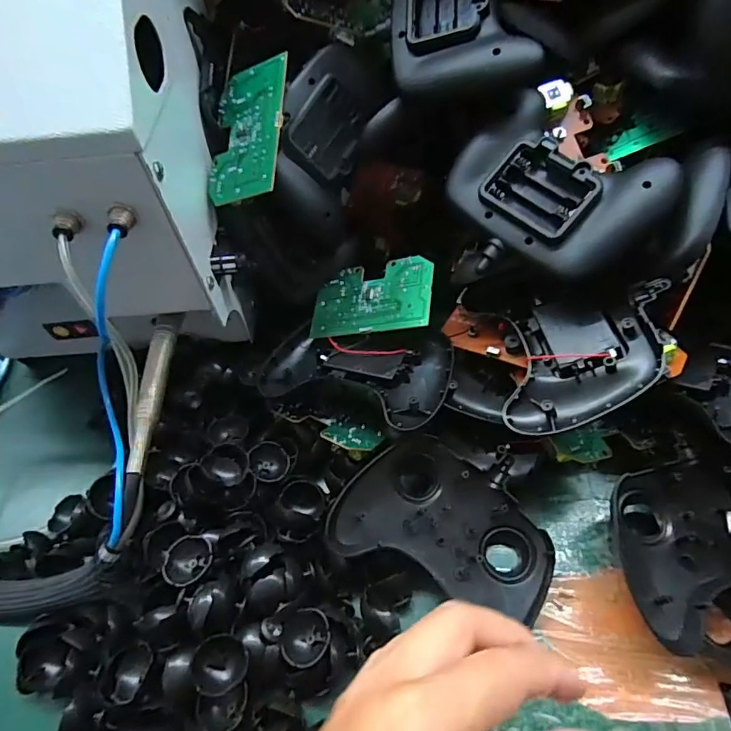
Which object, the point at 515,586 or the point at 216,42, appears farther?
the point at 216,42

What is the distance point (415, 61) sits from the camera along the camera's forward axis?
0.302 meters

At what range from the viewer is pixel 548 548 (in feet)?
0.945

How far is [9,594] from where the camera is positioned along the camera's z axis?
30.3cm

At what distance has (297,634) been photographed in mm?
267

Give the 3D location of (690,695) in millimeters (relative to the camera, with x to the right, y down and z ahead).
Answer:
(168, 171, 257)

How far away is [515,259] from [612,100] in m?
0.153

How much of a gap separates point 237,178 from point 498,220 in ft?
0.523

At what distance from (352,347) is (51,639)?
0.248 m

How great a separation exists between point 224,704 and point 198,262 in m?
0.239

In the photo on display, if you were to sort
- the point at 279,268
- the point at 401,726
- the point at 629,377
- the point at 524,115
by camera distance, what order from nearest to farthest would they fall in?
1. the point at 401,726
2. the point at 629,377
3. the point at 524,115
4. the point at 279,268

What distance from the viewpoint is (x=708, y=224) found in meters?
0.267

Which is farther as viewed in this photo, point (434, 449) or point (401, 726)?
point (434, 449)

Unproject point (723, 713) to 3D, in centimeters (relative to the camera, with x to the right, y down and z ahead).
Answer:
(18.0, 17.5, 25.0)

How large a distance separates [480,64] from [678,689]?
1.165ft

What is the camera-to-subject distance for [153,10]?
0.854ft

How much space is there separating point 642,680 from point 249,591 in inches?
8.47

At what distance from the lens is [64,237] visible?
0.256 meters

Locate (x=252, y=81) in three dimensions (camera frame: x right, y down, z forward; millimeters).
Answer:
(-71, -179, 314)

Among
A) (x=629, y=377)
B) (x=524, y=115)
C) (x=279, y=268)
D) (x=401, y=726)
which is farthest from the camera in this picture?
(x=279, y=268)

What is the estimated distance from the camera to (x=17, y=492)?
36.8 cm

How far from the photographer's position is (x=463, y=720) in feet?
0.472

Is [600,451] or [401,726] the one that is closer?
[401,726]
